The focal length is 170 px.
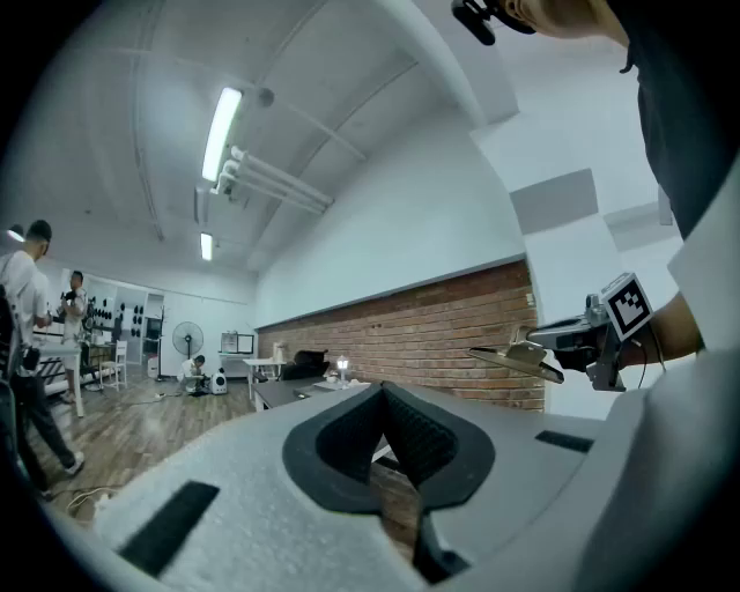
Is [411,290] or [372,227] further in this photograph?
[372,227]

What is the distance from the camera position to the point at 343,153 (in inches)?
65.87

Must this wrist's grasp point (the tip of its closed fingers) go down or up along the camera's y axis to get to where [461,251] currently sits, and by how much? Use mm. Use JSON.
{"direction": "up", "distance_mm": 302}

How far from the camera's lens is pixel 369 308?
150.3 cm

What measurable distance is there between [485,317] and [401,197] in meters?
1.050

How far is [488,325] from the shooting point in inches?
34.25

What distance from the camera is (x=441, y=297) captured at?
108.8 centimetres

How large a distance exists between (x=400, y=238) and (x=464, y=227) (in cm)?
44.8

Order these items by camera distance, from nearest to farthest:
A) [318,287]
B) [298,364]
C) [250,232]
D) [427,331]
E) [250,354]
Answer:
[427,331] < [298,364] < [318,287] < [250,232] < [250,354]

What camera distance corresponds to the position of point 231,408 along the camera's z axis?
1992 mm

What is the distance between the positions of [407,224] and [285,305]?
2231 mm

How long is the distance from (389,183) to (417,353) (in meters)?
1.409

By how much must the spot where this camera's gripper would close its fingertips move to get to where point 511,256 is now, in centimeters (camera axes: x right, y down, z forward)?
(66.0, -25.1, 61.4)

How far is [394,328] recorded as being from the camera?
50.87 inches

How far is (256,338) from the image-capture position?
4.079m

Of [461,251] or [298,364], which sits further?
[298,364]

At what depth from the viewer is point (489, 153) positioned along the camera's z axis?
2.066ft

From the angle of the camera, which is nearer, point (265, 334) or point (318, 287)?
point (318, 287)

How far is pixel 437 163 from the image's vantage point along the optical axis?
3.485 feet

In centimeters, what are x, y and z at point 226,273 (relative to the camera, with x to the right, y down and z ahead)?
(-405.6, -62.2, 388.8)

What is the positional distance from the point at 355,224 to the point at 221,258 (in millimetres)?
4442

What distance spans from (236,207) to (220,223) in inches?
21.09

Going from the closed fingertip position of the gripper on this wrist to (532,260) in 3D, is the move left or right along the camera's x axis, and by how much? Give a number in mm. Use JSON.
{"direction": "right", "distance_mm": 666}

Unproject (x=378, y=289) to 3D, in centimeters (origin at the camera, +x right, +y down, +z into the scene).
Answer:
(2.3, -4.9, 127.5)

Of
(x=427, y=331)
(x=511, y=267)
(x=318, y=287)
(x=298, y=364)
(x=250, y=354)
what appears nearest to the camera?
(x=511, y=267)

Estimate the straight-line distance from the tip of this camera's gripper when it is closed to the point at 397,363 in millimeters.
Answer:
1209

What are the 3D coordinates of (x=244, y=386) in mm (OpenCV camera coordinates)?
(-2983, 2065, 3180)
